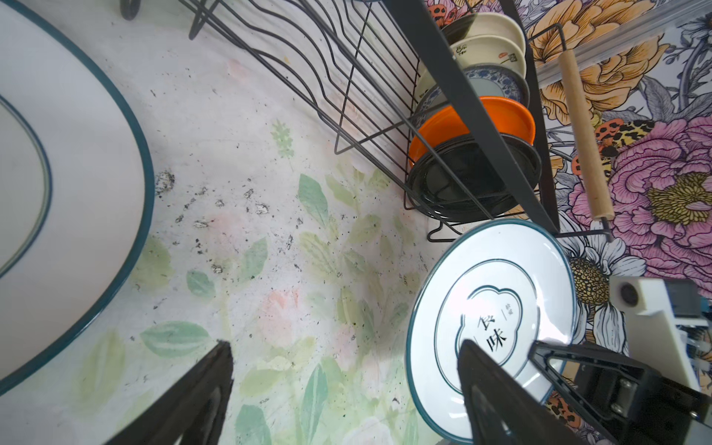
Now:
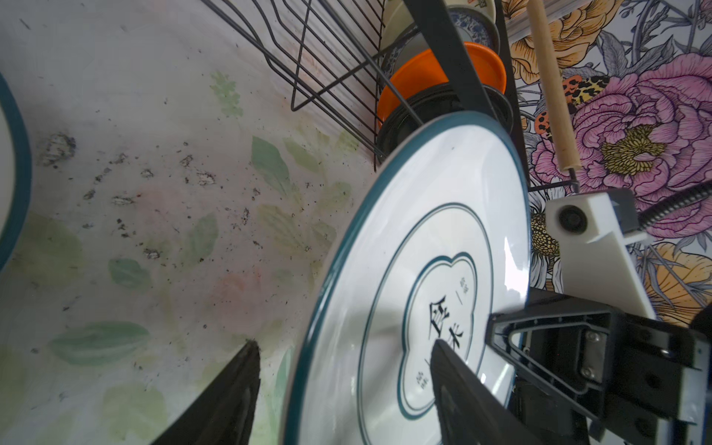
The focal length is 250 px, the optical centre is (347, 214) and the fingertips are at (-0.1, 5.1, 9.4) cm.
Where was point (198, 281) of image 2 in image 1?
[249, 295]
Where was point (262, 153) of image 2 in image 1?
[307, 188]
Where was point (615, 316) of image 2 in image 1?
[649, 374]
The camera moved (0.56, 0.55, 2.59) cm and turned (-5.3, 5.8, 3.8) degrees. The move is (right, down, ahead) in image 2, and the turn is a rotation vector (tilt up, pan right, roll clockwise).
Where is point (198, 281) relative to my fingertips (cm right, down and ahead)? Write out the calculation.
In image 1: (249, 295)
Lens distortion: small
Corrected for the turn = (249, 295) rotated by (5.3, -5.8, -3.8) degrees = (227, 280)
Parallax in x = 227 - 198 = 29 px
Pixels from centre = 227 - 347 = -120 px
Depth = (focal length * move right - pixels from centre * move ahead) / parallax = (250 * 0.56 - (-120) * 2.59) / 29 = (140 - (-310.8)) / 29 = 450.8 / 29 = 15.5 cm
Right of the camera ≈ -9.1 cm
Down from the camera ≈ 3.9 cm
Offset = (right, down, depth) - fingertips = (-9.1, 3.9, 15.5) - (-0.1, 5.1, 9.4) = (-9.0, -1.2, 6.1) cm
Would the fingertips close on that exact spot? no
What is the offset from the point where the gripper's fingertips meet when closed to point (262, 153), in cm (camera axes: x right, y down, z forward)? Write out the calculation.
In image 1: (307, 188)
Lens distortion: small
Corrected for the turn = (307, 188) rotated by (5.3, -5.8, -3.8) degrees = (277, 167)
Parallax in x = 277 - 262 = 15 px
Pixels from centre = 277 - 347 = -70 px
Depth = (focal length * move right - pixels from centre * move ahead) / parallax = (250 * 0.56 - (-70) * 2.59) / 15 = (140 - (-181.3)) / 15 = 321.3 / 15 = 21.4 cm
Right of the camera ≈ -7.2 cm
Down from the camera ≈ -4.9 cm
Offset = (right, down, depth) - fingertips = (-7.2, -4.9, 21.4) - (-0.1, 5.1, 9.4) = (-7.1, -10.0, 12.0) cm
Would the fingertips close on that exact spot? no
